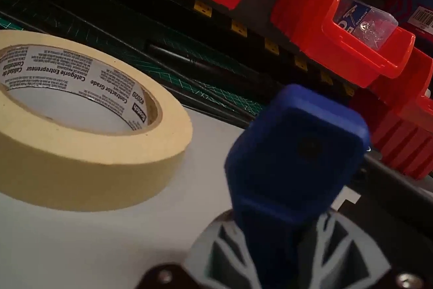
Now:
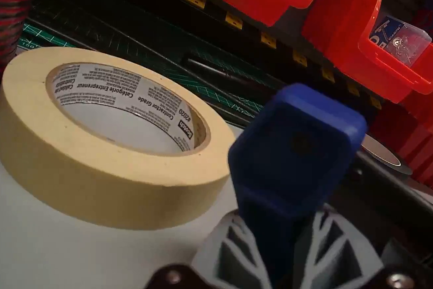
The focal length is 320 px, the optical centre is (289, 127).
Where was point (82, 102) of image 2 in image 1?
[33, 86]
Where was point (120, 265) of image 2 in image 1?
[58, 246]
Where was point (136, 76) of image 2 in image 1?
[88, 58]
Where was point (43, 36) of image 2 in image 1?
[0, 23]
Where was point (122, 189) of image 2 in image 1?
[58, 167]
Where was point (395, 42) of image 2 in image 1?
[362, 26]
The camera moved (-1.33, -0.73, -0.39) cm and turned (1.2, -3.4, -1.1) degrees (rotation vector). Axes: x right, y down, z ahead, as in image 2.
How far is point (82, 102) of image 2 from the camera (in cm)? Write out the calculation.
Match in image 1: (33, 86)
Lens distortion: too large to triangulate
Estimated depth ≈ 16.9 cm
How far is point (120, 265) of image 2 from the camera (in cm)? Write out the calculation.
Match in image 1: (58, 246)
Lens distortion: too large to triangulate
Estimated depth ≈ 10.3 cm
